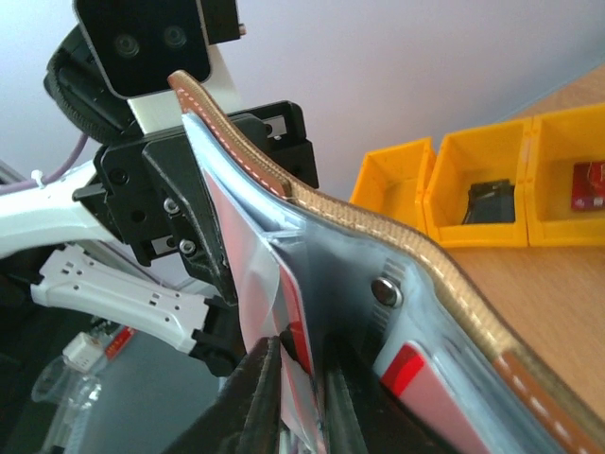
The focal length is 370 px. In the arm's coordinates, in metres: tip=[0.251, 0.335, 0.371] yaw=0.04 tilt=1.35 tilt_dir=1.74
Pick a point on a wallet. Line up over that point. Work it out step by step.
Wallet: pixel (324, 267)
Going straight down, the gripper lands at: (302, 356)
Error right in the picture ≈ 0.017 m
Error up in the picture ≈ 0.006 m
Picture right, in the arm's axes = (cos(yaw), sin(yaw)) = (cos(0.04), sin(0.04)) = (0.999, 0.040)
Picture up, in the arm's axes = (-sin(yaw), cos(yaw)) = (-0.040, 0.999)
Move = error right × picture right + error up × picture up = 0.017 × (0.999, 0.040) + 0.006 × (-0.040, 0.999) = (0.017, 0.007) m
Goal = tip + move = (0.251, 0.335) + (0.017, 0.007) = (0.268, 0.342) m
Distance to move = √(0.017² + 0.007²) = 0.018 m
Lined up to begin with (within 0.02 m)? 0.018 < 0.02, so yes
